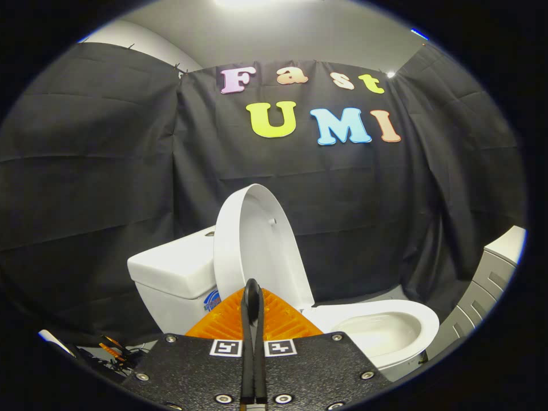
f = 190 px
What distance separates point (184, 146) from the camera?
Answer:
1.001 m
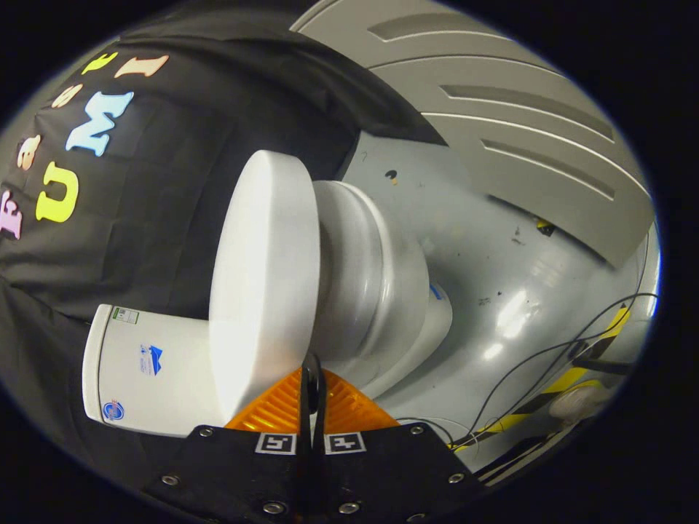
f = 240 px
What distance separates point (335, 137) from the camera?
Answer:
1.050 m
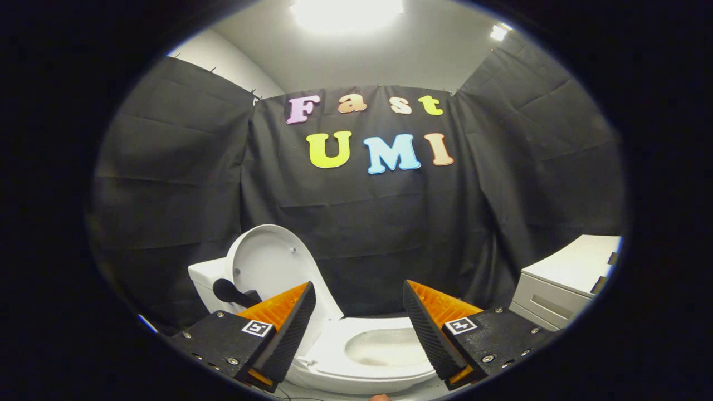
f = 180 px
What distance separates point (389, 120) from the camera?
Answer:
1.310 m
